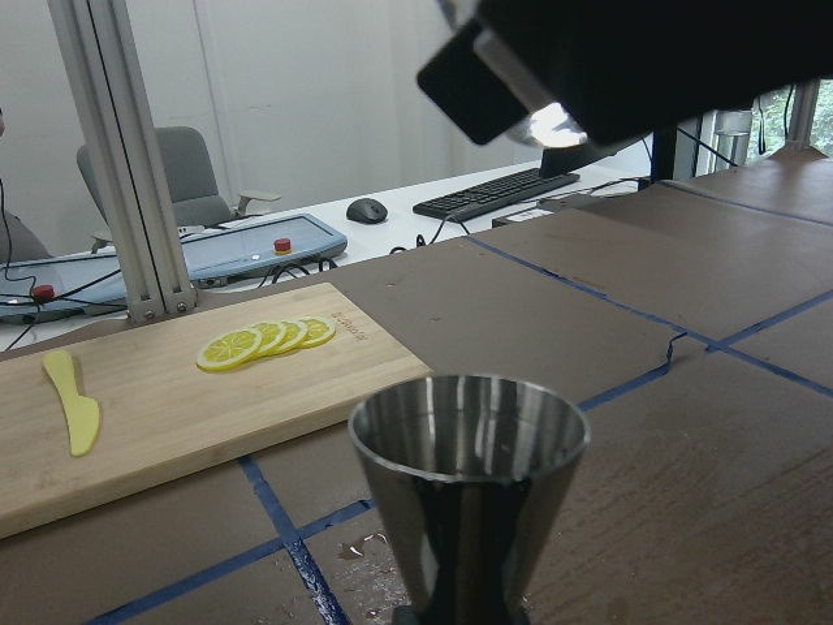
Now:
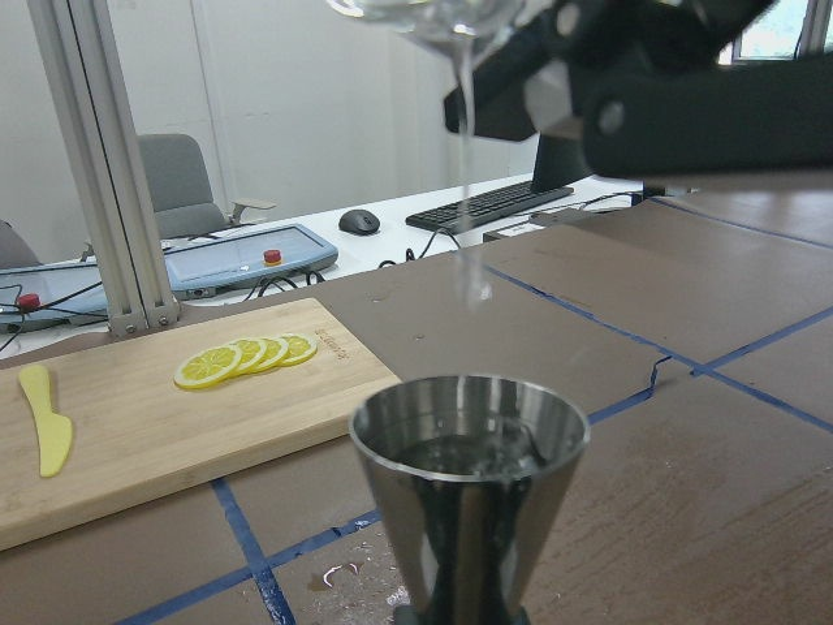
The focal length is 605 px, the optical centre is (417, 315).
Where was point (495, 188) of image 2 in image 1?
[501, 175]
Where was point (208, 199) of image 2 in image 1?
[213, 192]
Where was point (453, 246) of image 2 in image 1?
[462, 232]
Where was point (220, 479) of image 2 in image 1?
[247, 456]
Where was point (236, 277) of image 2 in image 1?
[246, 267]
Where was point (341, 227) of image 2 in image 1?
[349, 216]
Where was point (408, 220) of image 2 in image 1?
[415, 208]
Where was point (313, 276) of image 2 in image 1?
[325, 263]
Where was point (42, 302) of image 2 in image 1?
[56, 293]
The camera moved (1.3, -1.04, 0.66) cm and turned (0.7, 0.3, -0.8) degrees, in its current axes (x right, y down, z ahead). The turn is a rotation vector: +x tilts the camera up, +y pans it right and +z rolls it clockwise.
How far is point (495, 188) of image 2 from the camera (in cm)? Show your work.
Match in image 1: (501, 175)
Lens distortion: small
Corrected for the turn = (501, 175) rotated by (-0.7, -0.3, 0.8) degrees = (499, 184)
Parallax in x = 499 − 495 = 4 px, too small to triangulate
Depth ≈ 157.2 cm
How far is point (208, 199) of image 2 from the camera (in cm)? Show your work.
Match in image 1: (213, 192)
Lens distortion: small
Corrected for the turn = (213, 192) rotated by (-0.7, -0.3, 0.8) degrees = (212, 197)
Parallax in x = 212 − 208 = 4 px, too small to triangulate
Depth ≈ 213.2 cm
